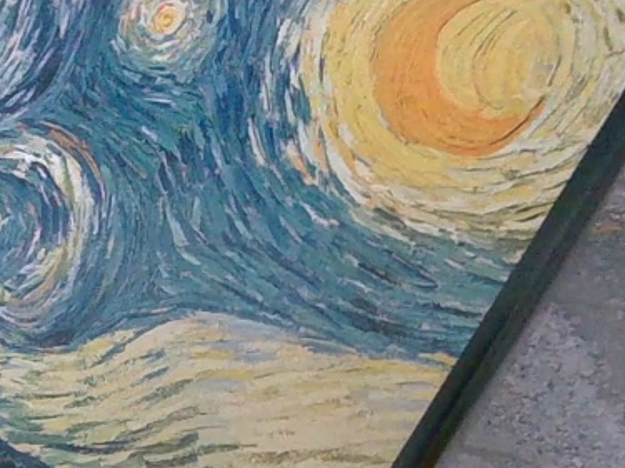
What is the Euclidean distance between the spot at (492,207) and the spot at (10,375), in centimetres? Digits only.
7.7
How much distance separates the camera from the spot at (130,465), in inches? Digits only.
3.6
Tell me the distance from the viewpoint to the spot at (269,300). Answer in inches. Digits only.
3.6
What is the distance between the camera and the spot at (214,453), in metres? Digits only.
0.088
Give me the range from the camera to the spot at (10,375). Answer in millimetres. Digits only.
100
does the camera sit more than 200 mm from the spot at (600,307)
nope
